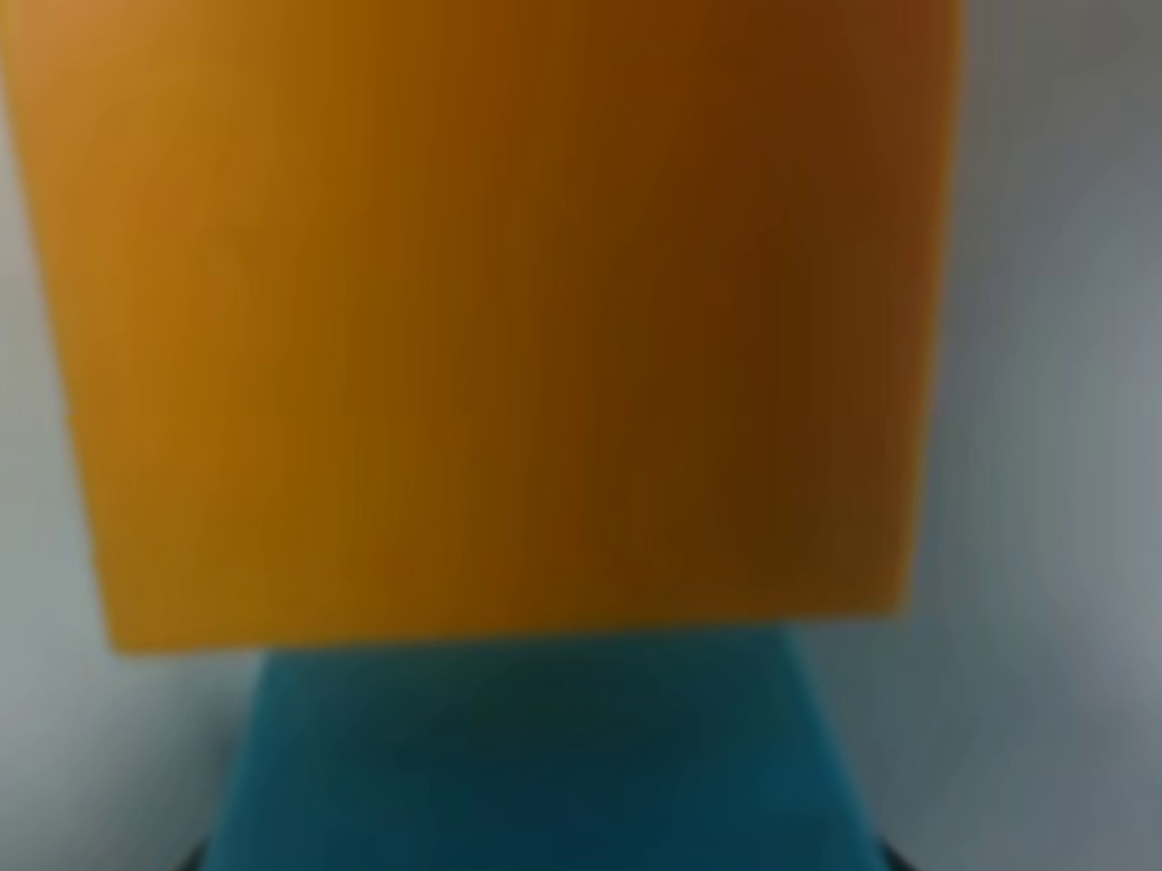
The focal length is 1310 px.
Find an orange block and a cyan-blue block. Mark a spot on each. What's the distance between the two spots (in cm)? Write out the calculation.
Orange block: pixel (478, 314), depth ~ 8.4 cm
Cyan-blue block: pixel (545, 837), depth ~ 10.2 cm
Difference across the image ~ 3.8 cm
Depth difference = 10.2 - 8.4 = 1.8 cm
Total distance = sqrt(difference across the image**2 + depth difference**2) = sqrt(3.8**2 + 1.8**2) = 4.2 cm
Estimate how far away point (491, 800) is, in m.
0.105
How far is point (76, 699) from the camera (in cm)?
13.2
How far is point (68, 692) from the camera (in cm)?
13.2
